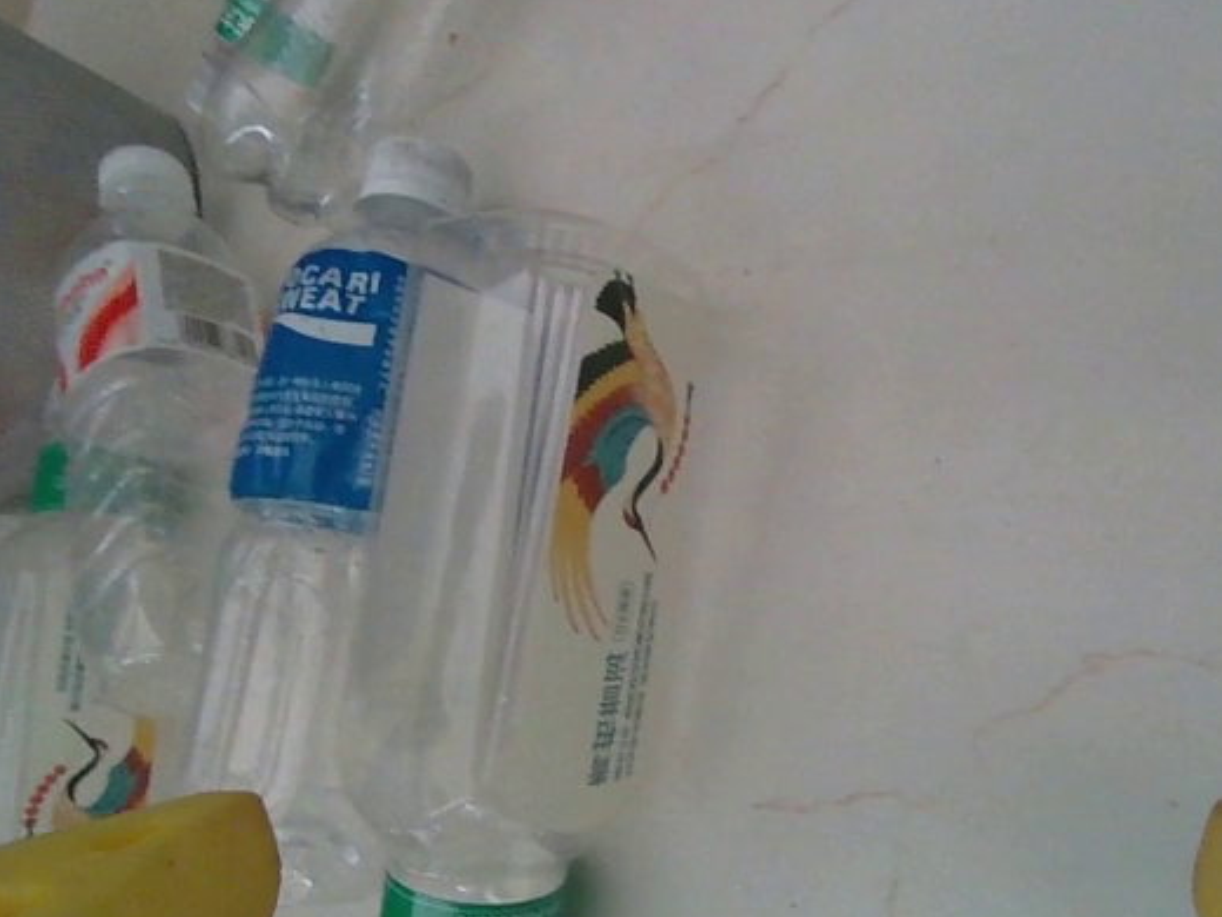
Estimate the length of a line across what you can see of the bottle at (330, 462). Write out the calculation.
Actual span ≈ 18.7 cm
Endpoints: (279, 836), (372, 156)
Span in pixels = √((372 − 279)² + (836 − 156)²) = 686 px
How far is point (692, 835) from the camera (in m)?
0.22
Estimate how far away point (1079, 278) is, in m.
0.19
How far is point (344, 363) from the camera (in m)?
0.23
